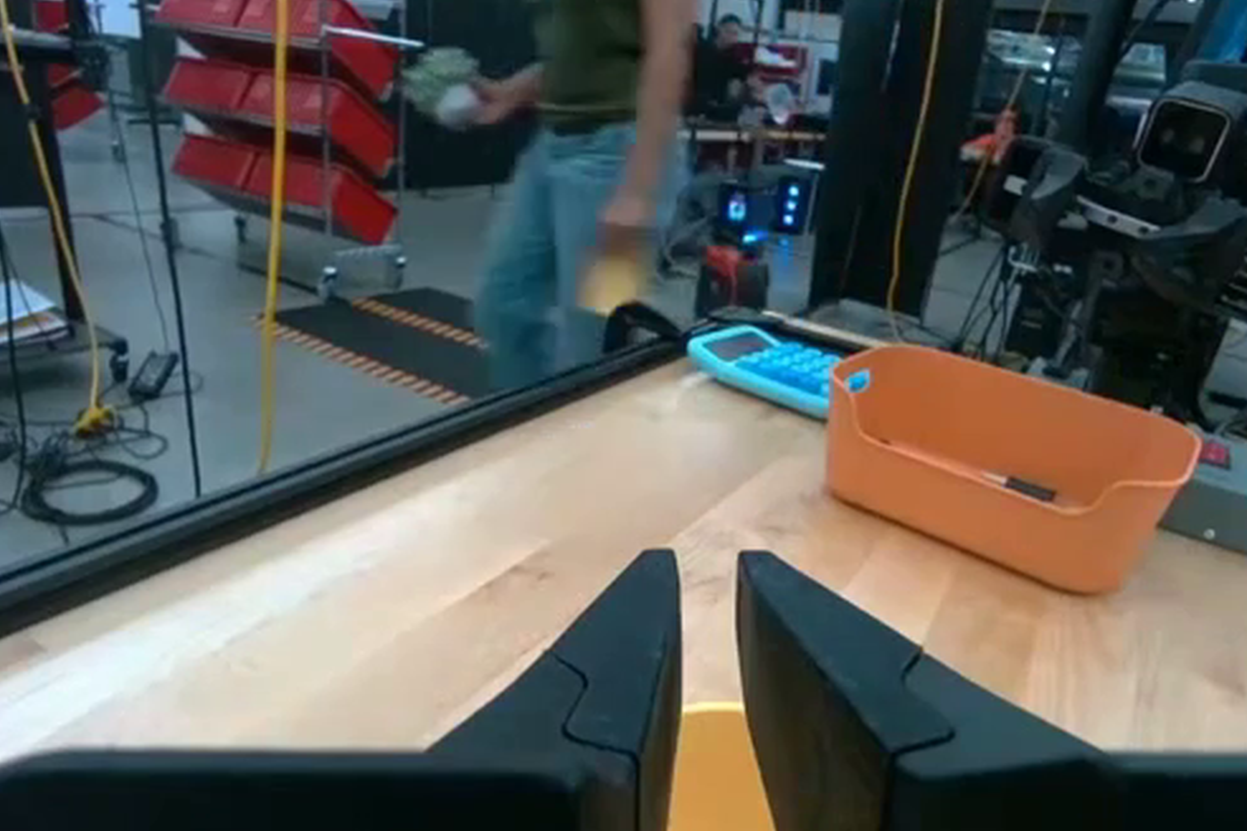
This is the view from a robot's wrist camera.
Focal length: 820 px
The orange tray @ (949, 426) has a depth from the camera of 568 millimetres.
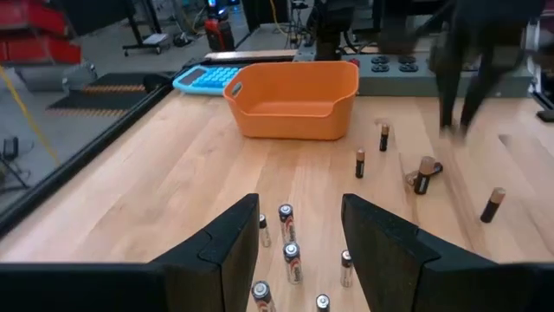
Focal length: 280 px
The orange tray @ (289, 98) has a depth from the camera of 536 millimetres.
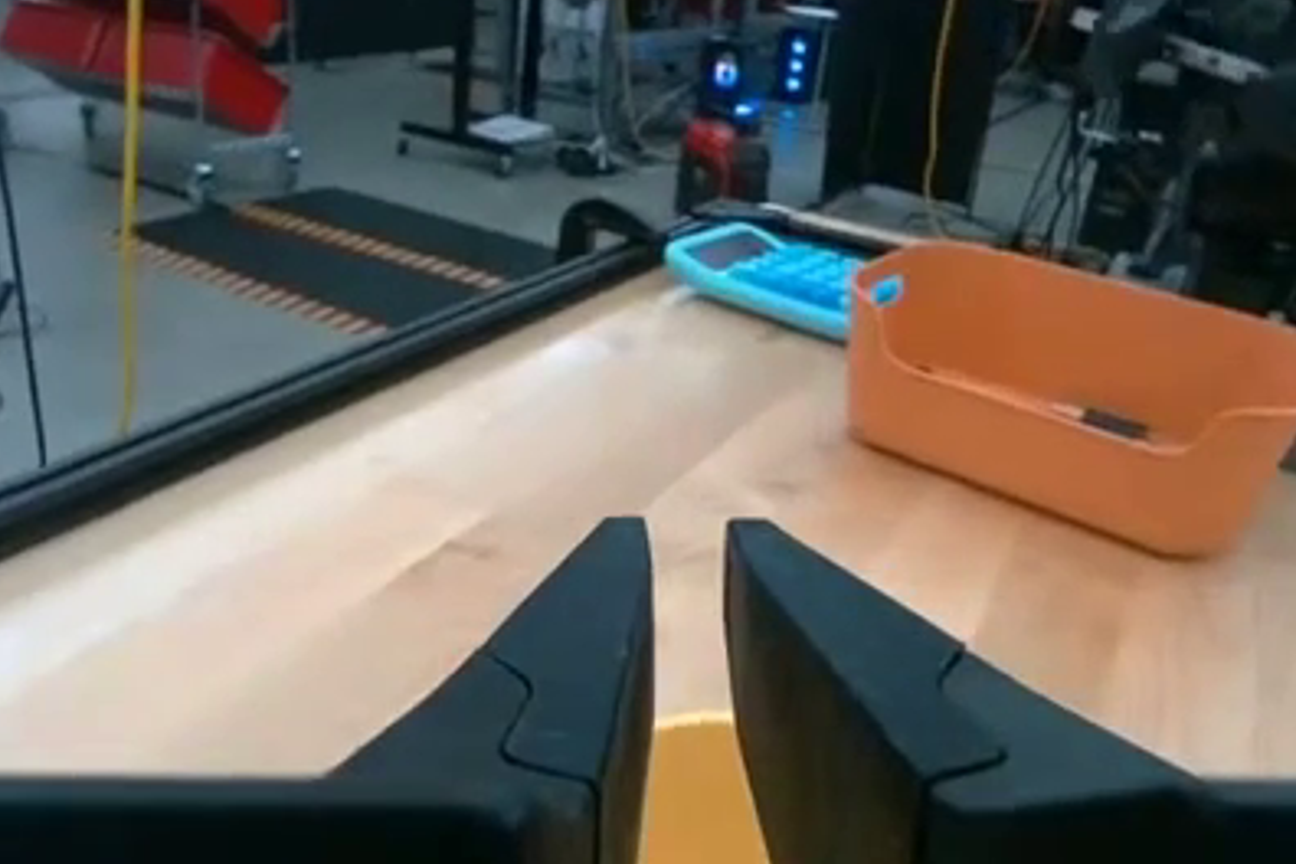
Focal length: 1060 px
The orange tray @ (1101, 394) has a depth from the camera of 549 millimetres.
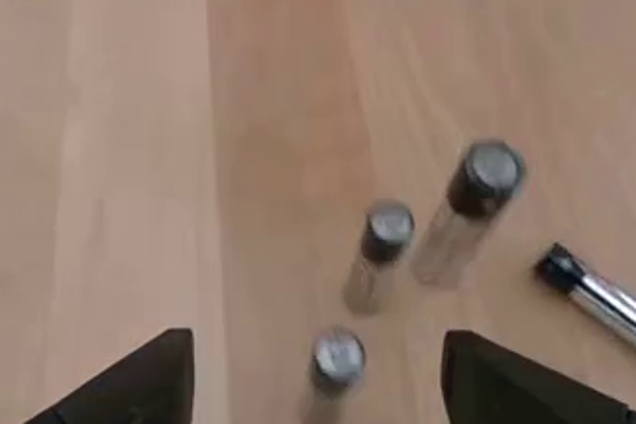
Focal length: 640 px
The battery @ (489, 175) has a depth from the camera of 138 millimetres.
